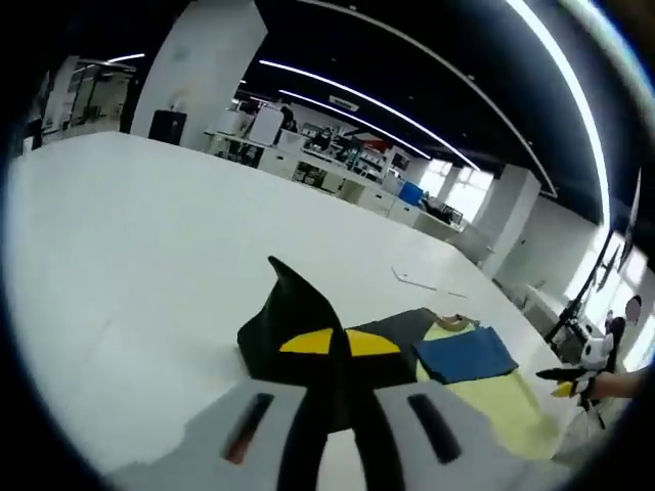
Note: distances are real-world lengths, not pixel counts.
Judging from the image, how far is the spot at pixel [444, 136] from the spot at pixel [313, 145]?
329 cm
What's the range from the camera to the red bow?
I don't see the red bow anywhere in the frame.
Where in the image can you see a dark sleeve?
[297, 317]
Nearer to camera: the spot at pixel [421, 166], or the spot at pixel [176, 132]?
the spot at pixel [176, 132]
